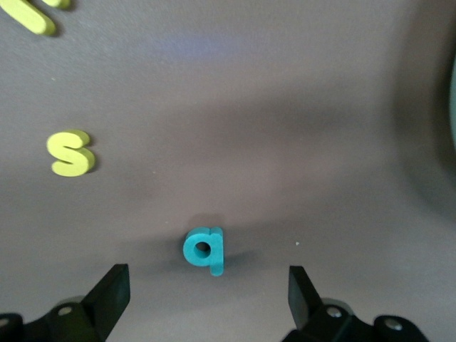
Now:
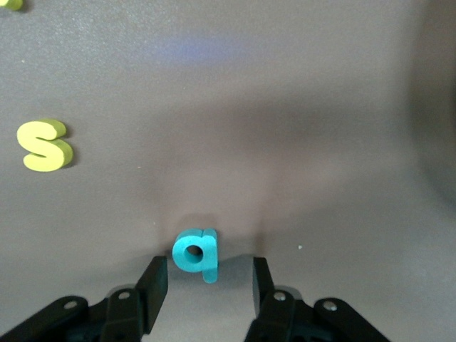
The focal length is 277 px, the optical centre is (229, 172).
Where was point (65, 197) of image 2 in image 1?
[86, 198]
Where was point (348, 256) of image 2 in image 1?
[340, 251]
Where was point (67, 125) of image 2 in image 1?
[90, 135]
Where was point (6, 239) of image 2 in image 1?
[32, 236]
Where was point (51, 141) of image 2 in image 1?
[77, 149]
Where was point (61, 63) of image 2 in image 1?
[87, 81]
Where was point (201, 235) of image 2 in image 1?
[209, 233]
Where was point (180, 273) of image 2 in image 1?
[189, 267]
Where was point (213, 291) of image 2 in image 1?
[219, 283]
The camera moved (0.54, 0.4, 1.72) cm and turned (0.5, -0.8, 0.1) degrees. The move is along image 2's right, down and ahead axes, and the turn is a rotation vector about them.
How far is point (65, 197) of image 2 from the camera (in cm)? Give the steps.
In image 1: (86, 198)
Lens distortion: small
Corrected for the turn = (86, 198) rotated by (-0.5, 0.8, -0.1) degrees = (91, 200)
Disparity in x = 91 - 65 = 26 px
Pixels from centre = 91 - 229 = -138 px
Depth = (focal length * move right - pixels from centre * move ahead) / disparity = (277 * 0.54 - (-138) * 1.72) / 26 = (149.58 - (-237.36)) / 26 = 386.94 / 26 = 14.9 cm
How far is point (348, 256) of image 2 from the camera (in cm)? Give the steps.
In image 1: (340, 251)
Lens distortion: small
Corrected for the turn = (340, 251) rotated by (-0.5, 0.8, -0.1) degrees = (345, 254)
Disparity in x = 345 - 348 = -3 px, too small to triangulate
Depth by eye ~ 16.2 cm
